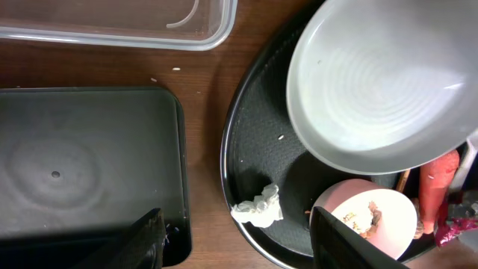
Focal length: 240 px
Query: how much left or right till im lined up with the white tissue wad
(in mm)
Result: 24 mm to the right
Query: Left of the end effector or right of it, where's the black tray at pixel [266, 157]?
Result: right
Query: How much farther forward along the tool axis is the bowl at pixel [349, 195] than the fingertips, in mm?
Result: about 131 mm
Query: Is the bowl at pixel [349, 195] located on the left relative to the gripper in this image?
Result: no
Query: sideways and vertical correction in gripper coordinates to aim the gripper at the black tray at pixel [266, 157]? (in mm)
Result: 30 mm to the right, 68 mm down
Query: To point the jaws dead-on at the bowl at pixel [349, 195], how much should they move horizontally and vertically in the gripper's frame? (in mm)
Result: 116 mm to the right, 97 mm down
